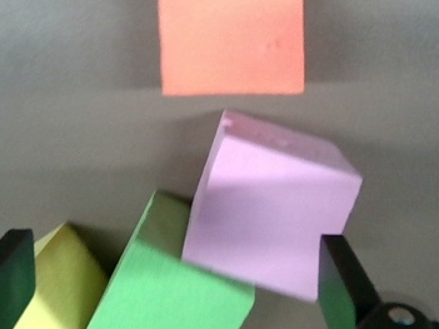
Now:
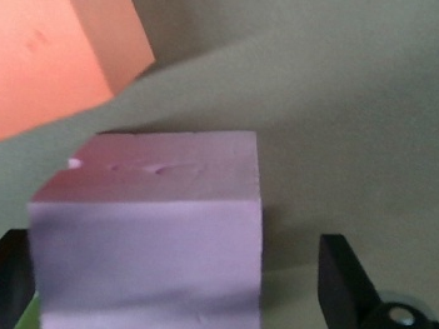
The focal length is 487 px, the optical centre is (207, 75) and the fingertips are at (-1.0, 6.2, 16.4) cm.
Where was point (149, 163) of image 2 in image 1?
[278, 138]
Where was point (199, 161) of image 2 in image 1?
[310, 148]
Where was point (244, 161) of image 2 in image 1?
[339, 156]
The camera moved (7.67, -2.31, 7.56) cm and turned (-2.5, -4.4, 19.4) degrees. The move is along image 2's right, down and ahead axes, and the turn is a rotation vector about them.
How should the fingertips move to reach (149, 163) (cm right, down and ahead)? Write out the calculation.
In image 1: (278, 138)
Lens distortion: small
Without the rotation = (278, 138) rotated by (2.5, 4.4, -19.4) degrees = (329, 84)
Disparity in x = 329 − 149 = 180 px
Pixels from centre = 329 − 207 = 122 px
Depth = (focal length × move right − pixels from centre × move ahead) ÷ disparity = (487 × 7.67 − 122 × 7.56) ÷ 180 = (3735.29 − 922.32) ÷ 180 = 2812.97 ÷ 180 = 15.6 cm
Right of the camera = (x − centre x) × depth ÷ focal length = (149 − 207) × 15.6 ÷ 487 = -1.9 cm
Down from the camera = (y − centre y) × depth ÷ focal length = (163 − 75) × 15.6 ÷ 487 = 2.8 cm
Offset = (right, down, depth) − fingertips = (-1.9, 2.8, 15.6) − (-1.0, 6.2, 16.4) = (-0.9, -3.4, -0.8) cm
Between the fingers? no
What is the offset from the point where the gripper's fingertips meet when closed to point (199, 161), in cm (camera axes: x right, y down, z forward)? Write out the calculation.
In image 1: (310, 148)
Lens distortion: small
Without the rotation = (310, 148) rotated by (2.5, 4.4, -19.4) degrees = (364, 83)
Disparity in x = 364 − 199 = 165 px
Pixels from centre = 364 − 207 = 157 px
Depth = (focal length × move right − pixels from centre × move ahead) ÷ disparity = (487 × 7.67 − 157 × 7.56) ÷ 165 = (3735.29 − 1186.92) ÷ 165 = 2548.37 ÷ 165 = 15.4 cm
Right of the camera = (x − centre x) × depth ÷ focal length = (199 − 207) × 15.4 ÷ 487 = -0.3 cm
Down from the camera = (y − centre y) × depth ÷ focal length = (161 − 75) × 15.4 ÷ 487 = 2.7 cm
Offset = (right, down, depth) − fingertips = (-0.3, 2.7, 15.4) − (-1.0, 6.2, 16.4) = (0.7, -3.5, -1.0) cm
Between the fingers? no
